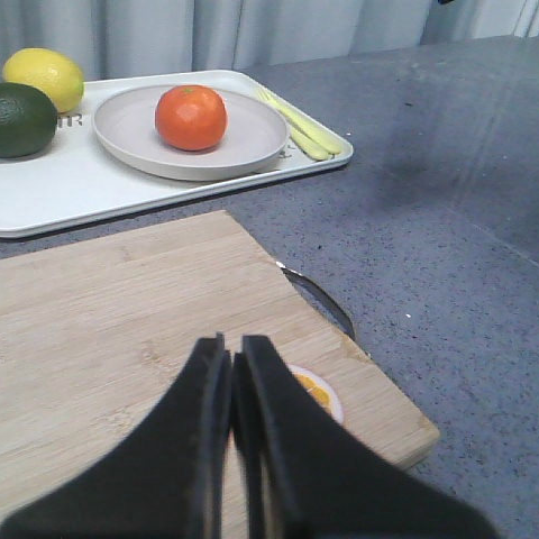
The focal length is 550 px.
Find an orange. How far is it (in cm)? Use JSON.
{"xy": [190, 115], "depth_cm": 52.0}
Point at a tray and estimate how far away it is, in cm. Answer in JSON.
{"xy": [70, 185], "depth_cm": 48.7}
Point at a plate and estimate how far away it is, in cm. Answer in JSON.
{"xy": [255, 139], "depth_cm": 59.9}
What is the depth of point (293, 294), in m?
0.378
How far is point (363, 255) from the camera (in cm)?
45.1
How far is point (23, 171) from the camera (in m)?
0.500
